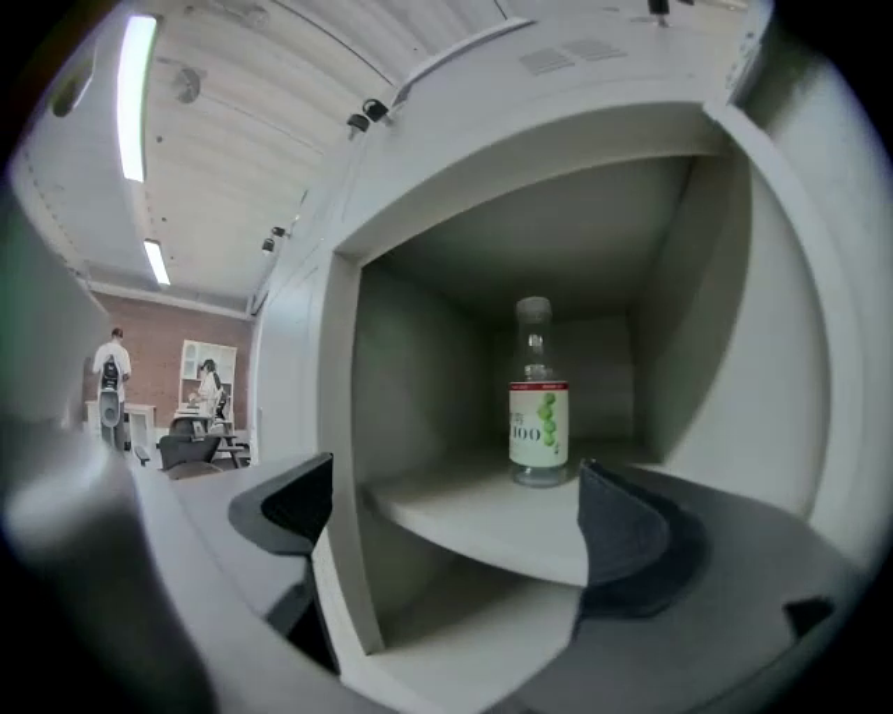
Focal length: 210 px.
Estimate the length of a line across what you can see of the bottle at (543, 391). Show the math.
Physical span: about 5.7 cm
Opposite edges: (510, 393), (567, 391)
Span in pixels = sqrt((567 - 510)^2 + (393 - 391)^2) = 57 px
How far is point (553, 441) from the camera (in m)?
0.18
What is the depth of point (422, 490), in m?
0.18
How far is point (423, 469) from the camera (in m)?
0.24
